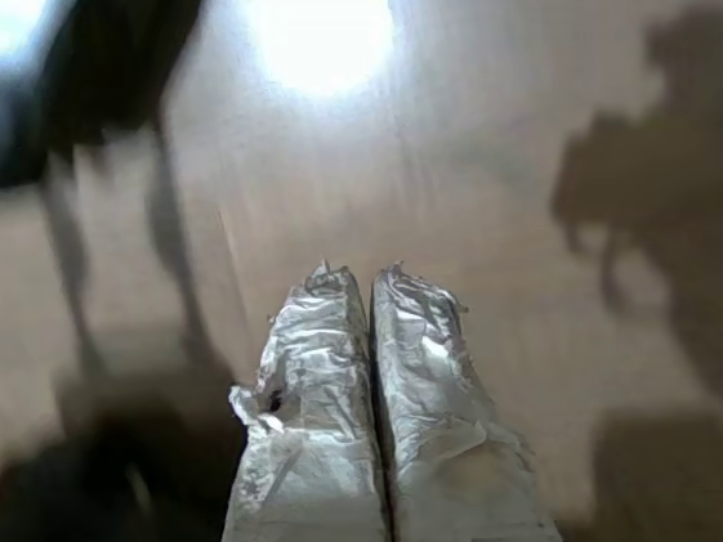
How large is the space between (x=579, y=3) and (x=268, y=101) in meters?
0.219

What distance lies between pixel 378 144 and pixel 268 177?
0.280ft

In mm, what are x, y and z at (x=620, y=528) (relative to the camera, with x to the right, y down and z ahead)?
(208, 209, 674)

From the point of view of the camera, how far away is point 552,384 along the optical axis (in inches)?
25.44

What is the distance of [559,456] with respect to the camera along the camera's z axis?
66.2 cm

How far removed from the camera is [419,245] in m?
0.629

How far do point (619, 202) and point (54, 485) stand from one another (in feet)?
1.471

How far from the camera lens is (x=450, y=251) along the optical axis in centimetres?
62.8

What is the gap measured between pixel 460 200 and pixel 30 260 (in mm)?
351

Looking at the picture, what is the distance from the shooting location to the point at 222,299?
66.0 cm

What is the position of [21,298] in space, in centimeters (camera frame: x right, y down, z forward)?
(-28.9, 2.3, 68.3)

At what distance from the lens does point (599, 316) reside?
0.627m

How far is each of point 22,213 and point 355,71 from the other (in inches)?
11.50

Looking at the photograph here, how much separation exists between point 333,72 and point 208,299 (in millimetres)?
200

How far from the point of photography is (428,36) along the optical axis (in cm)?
59.0

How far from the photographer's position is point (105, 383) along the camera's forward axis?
0.694 meters

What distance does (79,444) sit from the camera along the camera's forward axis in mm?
614

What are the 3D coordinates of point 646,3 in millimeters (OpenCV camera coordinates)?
(181, -171, 570)
